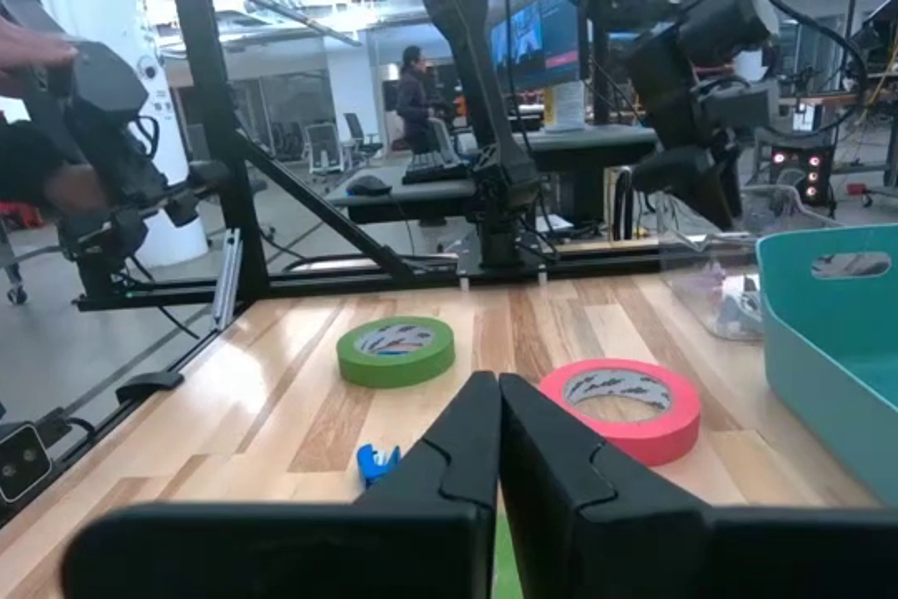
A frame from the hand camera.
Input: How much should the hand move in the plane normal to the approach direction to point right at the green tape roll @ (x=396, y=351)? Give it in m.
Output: Aligning the claw with the green tape roll @ (x=396, y=351) in the gripper's frame takes 0.061 meters to the left and 0.174 meters down.
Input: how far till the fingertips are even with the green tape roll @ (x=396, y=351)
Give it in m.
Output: Counting only the direction the gripper points, the green tape roll @ (x=396, y=351) is ahead of the jaw tips by 0.378 meters.
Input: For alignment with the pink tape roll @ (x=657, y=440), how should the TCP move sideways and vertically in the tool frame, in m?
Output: To point right at the pink tape roll @ (x=657, y=440), I need to shift 0.130 meters to the right and 0.158 meters down.
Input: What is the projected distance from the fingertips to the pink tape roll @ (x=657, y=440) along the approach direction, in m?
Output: Along where the gripper points, the separation between its tips and the pink tape roll @ (x=657, y=440) is 0.209 meters.
